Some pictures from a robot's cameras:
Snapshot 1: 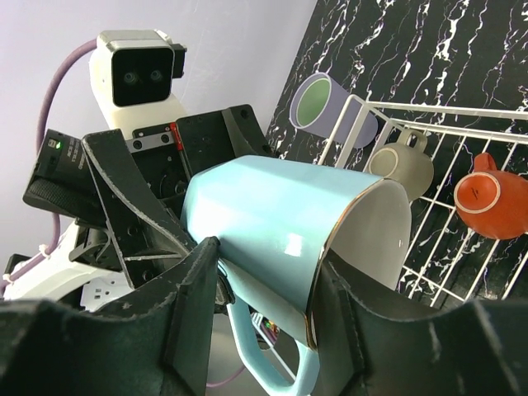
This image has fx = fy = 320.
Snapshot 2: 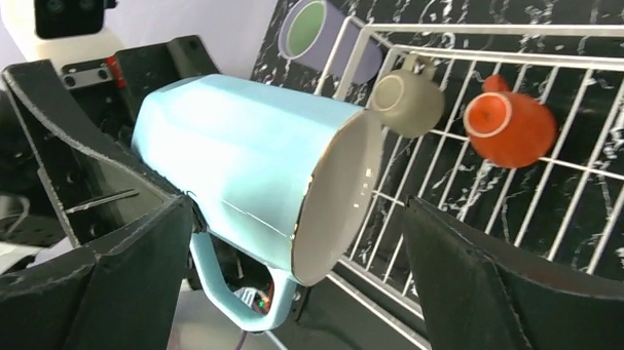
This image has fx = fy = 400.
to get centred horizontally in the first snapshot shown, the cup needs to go left.
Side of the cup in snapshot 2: right.
